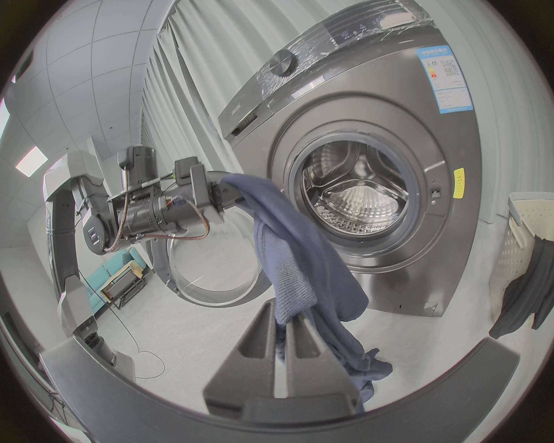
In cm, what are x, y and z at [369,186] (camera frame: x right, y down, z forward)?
(36.7, -13.8, 53.8)

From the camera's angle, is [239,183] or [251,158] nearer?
[239,183]

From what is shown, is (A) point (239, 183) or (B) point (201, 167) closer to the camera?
(B) point (201, 167)

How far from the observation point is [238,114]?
13.80 inches

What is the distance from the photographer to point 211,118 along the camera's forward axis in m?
1.070

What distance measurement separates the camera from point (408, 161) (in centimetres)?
20.6

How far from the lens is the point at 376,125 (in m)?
0.212

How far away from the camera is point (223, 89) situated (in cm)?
85.4

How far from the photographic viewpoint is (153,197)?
15.2 cm

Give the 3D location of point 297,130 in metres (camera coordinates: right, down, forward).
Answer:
(0.044, -0.207, 0.310)

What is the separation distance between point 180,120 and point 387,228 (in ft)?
5.841

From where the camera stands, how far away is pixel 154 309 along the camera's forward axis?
111.0 centimetres

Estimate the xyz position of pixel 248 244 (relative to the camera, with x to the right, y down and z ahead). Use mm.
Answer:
(-83, 68, 421)

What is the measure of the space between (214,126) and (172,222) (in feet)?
4.471

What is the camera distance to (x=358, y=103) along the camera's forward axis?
0.667ft

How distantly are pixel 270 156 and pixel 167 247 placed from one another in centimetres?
39.6

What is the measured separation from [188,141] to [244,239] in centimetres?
140.9

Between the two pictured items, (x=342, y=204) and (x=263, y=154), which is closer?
(x=263, y=154)

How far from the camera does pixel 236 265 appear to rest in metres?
0.450

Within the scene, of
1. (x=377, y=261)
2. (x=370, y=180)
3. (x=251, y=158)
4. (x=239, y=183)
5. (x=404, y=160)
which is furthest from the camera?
(x=370, y=180)

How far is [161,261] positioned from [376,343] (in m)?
0.752

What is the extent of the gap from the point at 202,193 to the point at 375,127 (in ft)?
0.978

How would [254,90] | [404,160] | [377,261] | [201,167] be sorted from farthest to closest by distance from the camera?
[377,261] → [254,90] → [404,160] → [201,167]
